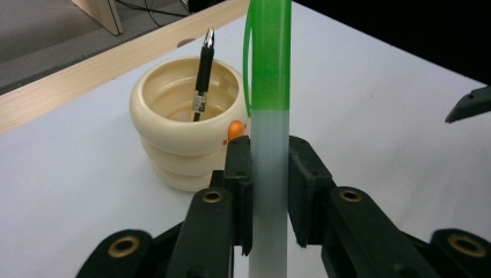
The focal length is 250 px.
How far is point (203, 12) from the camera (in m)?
0.52
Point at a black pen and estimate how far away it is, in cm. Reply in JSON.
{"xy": [206, 49], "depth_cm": 21.2}
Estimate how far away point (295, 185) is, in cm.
8.2
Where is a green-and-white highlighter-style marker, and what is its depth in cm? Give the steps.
Location: (270, 13)
Edges: (251, 138), (288, 139)
Apparent span = sqrt((288 - 251)**2 + (139 - 138)**2) = 37 px
True span ~ 1.4 cm
Distance = focal length * true span / apparent span = 250 * 1.4 / 37 = 9.5 cm
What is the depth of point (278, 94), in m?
0.09
